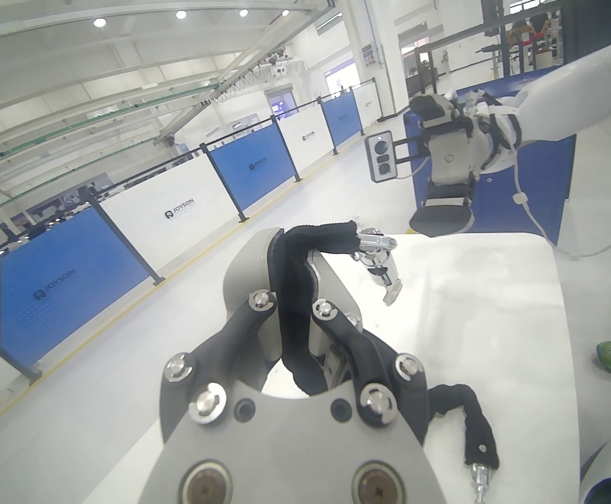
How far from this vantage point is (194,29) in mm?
4275

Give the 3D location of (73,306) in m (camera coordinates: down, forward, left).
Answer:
(0.564, 2.238, 2.325)

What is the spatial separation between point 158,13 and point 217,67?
2100mm

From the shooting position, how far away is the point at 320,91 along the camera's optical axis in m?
5.76

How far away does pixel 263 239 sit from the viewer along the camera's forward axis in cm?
11.8

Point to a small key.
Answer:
(392, 292)

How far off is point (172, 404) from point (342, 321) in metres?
0.06

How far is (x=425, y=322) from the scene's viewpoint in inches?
15.51

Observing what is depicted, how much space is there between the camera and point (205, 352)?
75 millimetres

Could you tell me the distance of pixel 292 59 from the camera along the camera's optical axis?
5574 millimetres

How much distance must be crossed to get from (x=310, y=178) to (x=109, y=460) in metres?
3.99

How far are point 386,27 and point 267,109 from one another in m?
3.23

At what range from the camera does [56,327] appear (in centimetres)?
215.2

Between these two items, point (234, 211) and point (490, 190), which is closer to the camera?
point (490, 190)

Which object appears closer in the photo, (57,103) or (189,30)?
(57,103)

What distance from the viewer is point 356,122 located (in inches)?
187.19

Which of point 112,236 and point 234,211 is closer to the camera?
point 112,236

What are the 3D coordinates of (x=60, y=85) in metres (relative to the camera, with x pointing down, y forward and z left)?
(-2.767, 3.342, 3.924)
